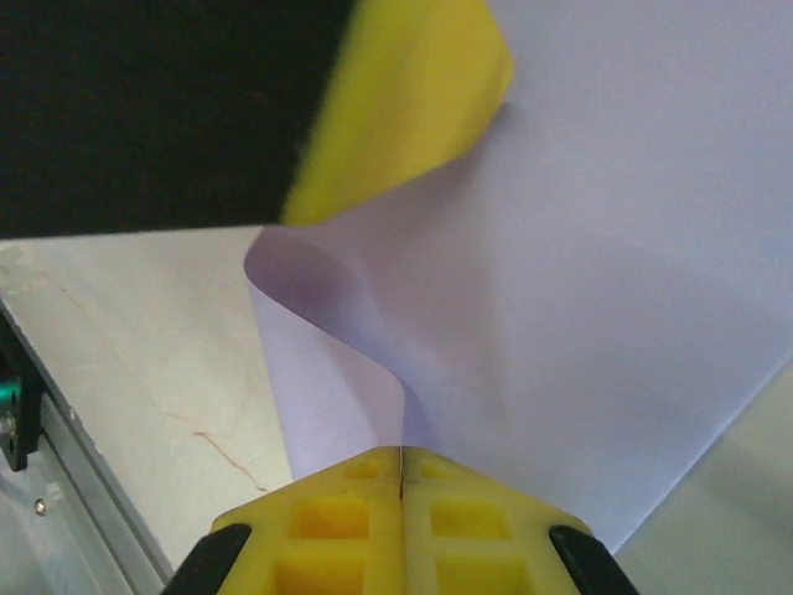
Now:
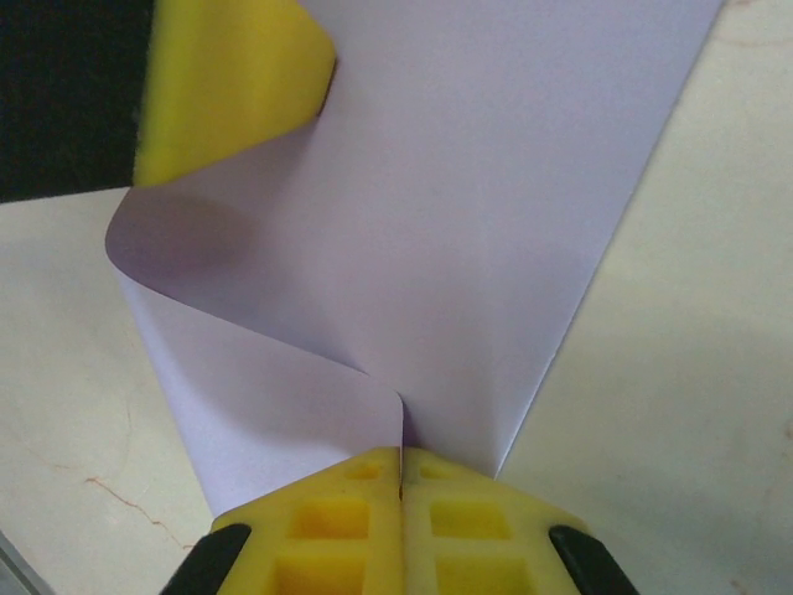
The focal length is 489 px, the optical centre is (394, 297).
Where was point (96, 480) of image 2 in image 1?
[204, 435]
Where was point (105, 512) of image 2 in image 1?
[210, 468]
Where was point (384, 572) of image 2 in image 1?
on the gripper
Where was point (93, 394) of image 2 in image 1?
[214, 352]
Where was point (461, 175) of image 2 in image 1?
[716, 172]
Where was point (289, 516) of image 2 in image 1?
on the gripper
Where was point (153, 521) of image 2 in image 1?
[258, 487]
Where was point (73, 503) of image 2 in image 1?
[179, 452]
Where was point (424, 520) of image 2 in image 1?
on the gripper
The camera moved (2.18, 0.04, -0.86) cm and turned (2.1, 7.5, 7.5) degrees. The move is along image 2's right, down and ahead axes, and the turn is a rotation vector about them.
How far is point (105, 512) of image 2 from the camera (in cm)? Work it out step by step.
In image 1: (210, 468)
Lens distortion: small
Without the rotation = (210, 468) rotated by (-2.1, -7.5, -7.5) degrees = (157, 528)
Disparity in x = 157 − 105 = 52 px
Pixels from centre = 157 − 394 = -237 px
Depth = (focal length × move right − pixels from centre × move ahead) ÷ disparity = (489 × 2.18 − (-237) × (-0.86)) ÷ 52 = (1066.02 − 203.82) ÷ 52 = 862.2 ÷ 52 = 16.6 cm
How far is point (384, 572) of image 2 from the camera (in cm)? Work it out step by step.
In image 1: it moves with the camera, so can't triangulate
Depth by eye ≈ 5.5 cm
